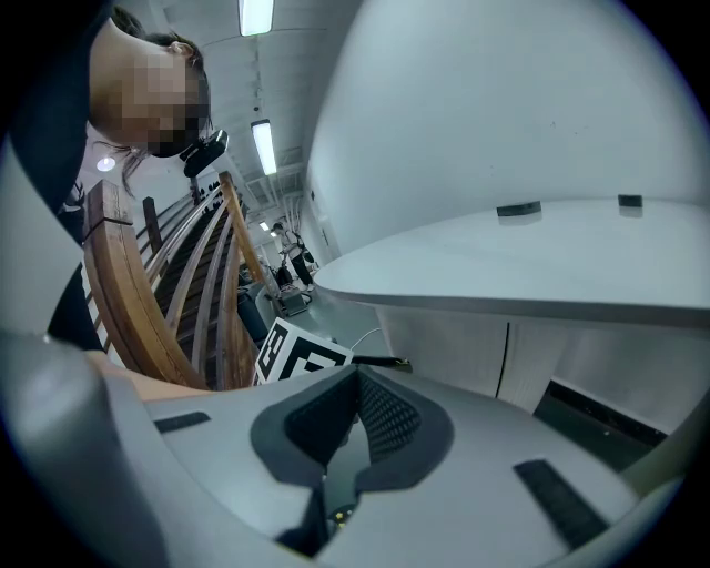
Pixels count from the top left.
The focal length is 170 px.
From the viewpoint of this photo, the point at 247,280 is 2.33 meters away.
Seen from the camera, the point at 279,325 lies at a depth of 0.16 meters.
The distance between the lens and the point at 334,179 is 1.72 meters.
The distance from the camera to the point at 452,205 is 0.66 meters.
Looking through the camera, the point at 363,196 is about 1.34 meters away.
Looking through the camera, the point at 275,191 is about 3.25 meters away.
